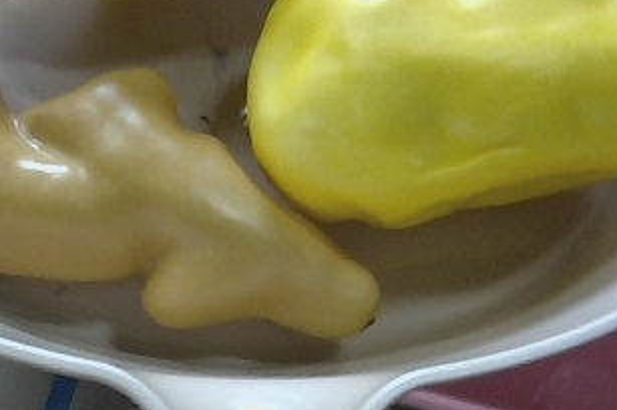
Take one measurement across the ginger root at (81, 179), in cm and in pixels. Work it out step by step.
Actual size ≈ 4.6 cm
Opposite edges: (38, 278), (129, 70)
Apparent size = √((129 - 38)² + (278 - 70)²) = 227 px
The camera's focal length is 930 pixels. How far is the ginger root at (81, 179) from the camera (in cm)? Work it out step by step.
Distance = focal length × actual size / apparent size = 930 × 4.6 / 227 = 18.8 cm
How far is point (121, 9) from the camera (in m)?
0.215
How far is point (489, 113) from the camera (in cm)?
16.8
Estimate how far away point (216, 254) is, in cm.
18.0
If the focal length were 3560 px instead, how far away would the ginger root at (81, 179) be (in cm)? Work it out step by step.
Distance = focal length × actual size / apparent size = 3560 × 4.6 / 227 = 72.1 cm
